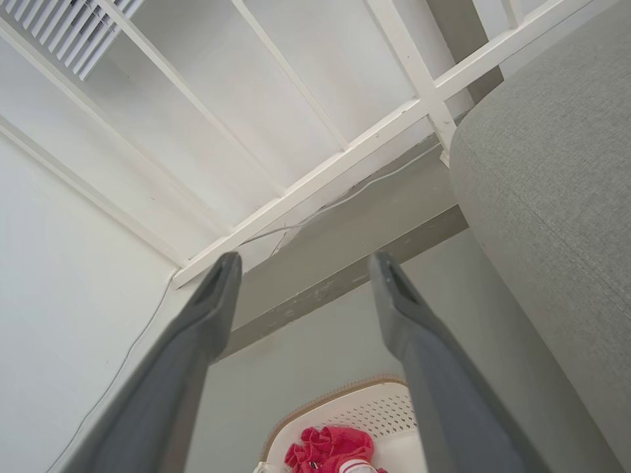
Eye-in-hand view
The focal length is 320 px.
Operator: Estimate the real-world distance between the spot at pixel x=57, y=40 and the basket at x=359, y=410. (Unit: cm)
Robot: 92.1 cm
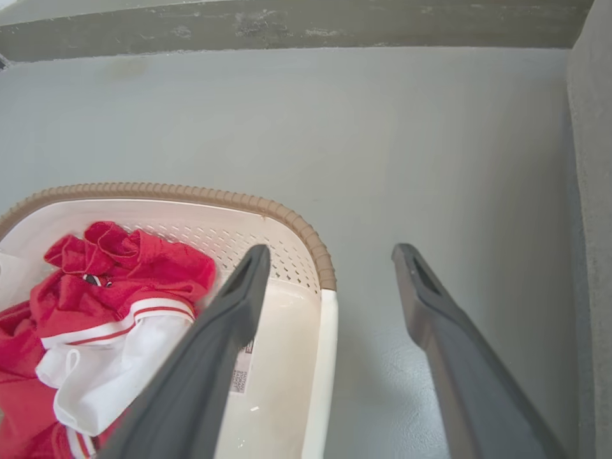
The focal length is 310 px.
Operator: Estimate the real-world distance between the spot at pixel x=32, y=207 and the spot at pixel x=604, y=37. (Unit: cm)
Robot: 44.5 cm
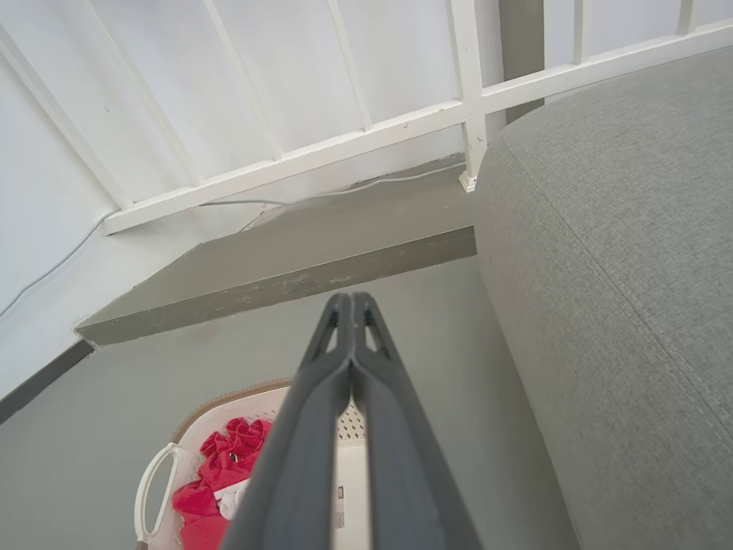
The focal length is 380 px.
Operator: Estimate the real-world distance between the basket at x=185, y=451 and the spot at pixel x=62, y=79. (Unit: cm)
Robot: 77.1 cm
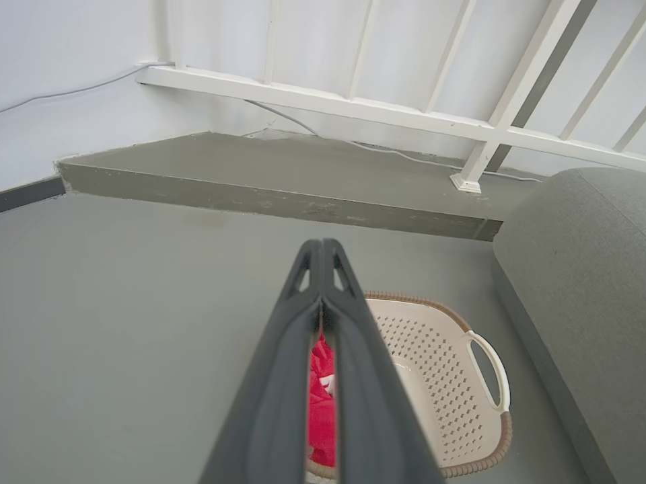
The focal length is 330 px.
Operator: Estimate the real-world distance between the basket at x=450, y=376 and the spot at pixel x=612, y=27. (Unit: cm)
Robot: 101.7 cm
